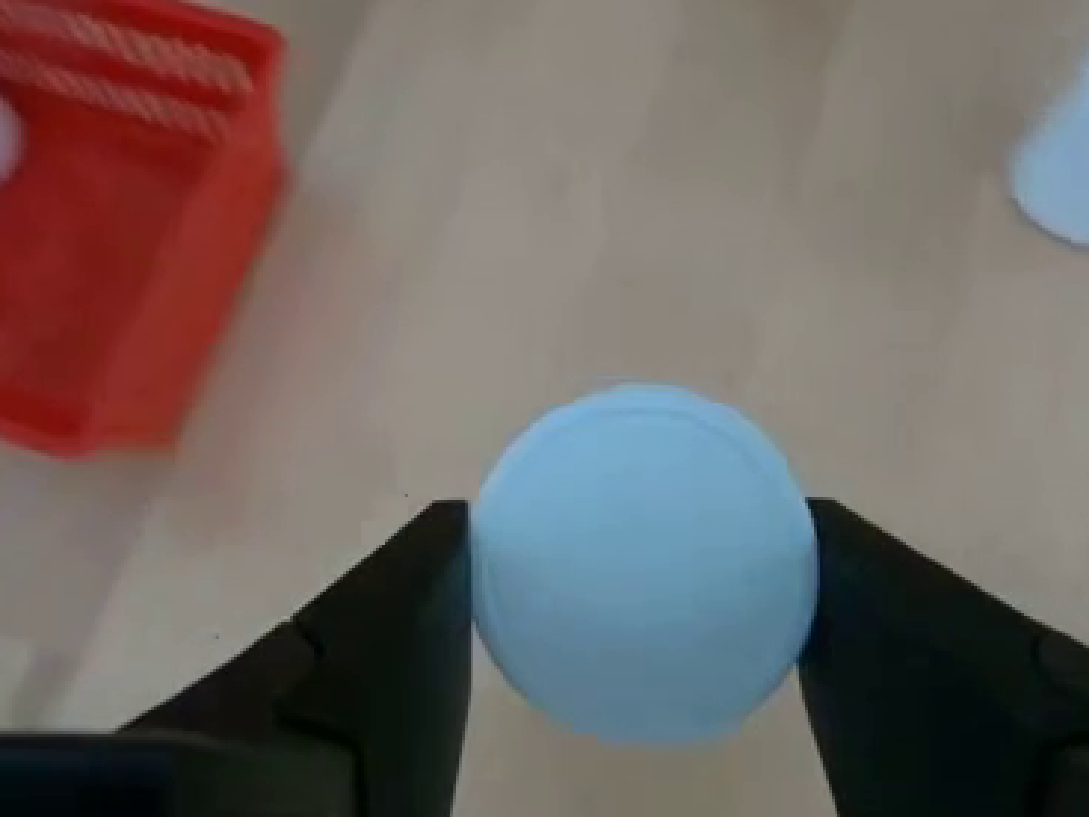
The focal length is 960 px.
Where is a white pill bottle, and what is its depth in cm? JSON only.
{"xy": [637, 560], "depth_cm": 9.0}
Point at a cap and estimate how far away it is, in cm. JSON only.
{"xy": [504, 620], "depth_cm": 9.0}
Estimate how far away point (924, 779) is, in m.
0.070
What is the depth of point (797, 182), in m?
0.266
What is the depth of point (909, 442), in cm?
24.3
